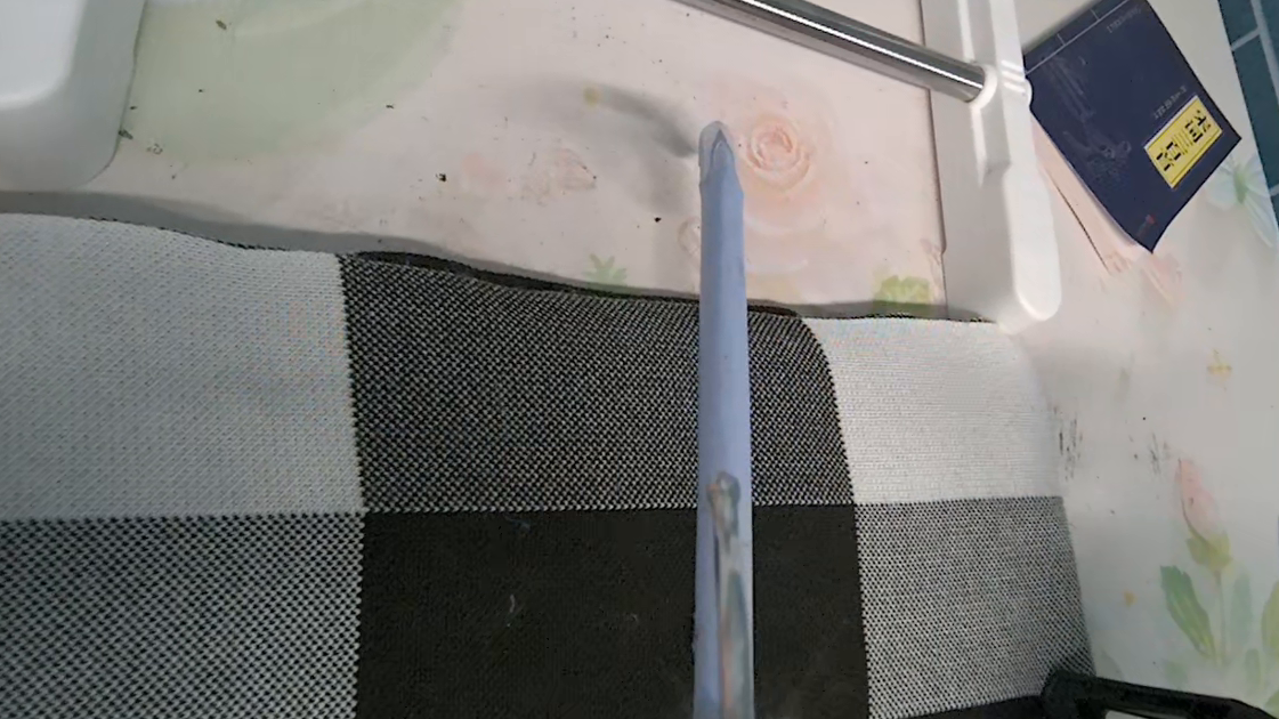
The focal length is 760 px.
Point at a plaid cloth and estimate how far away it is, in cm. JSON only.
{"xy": [181, 560], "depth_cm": 19.9}
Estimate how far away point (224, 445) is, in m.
0.210
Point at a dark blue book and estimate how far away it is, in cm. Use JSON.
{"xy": [1124, 108], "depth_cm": 49.2}
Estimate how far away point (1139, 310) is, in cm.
46.2
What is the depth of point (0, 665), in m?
0.177
